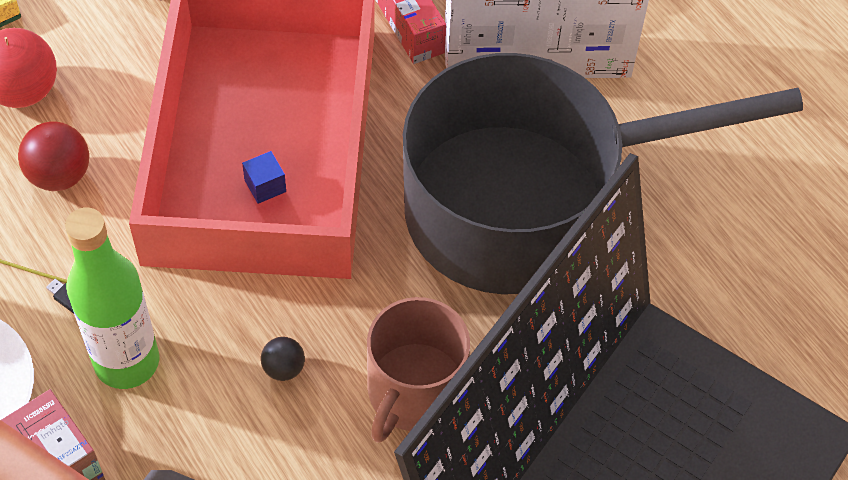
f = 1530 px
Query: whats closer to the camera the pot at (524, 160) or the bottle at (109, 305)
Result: It's the bottle.
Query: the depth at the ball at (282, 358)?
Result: Its depth is about 4 feet.
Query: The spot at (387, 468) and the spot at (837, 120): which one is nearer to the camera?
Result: The closer one is the spot at (387, 468).
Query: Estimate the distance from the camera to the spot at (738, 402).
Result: It's 4 feet away.
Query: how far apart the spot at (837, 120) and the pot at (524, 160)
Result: About 1 foot.
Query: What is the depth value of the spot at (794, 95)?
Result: Estimated at 5 feet.
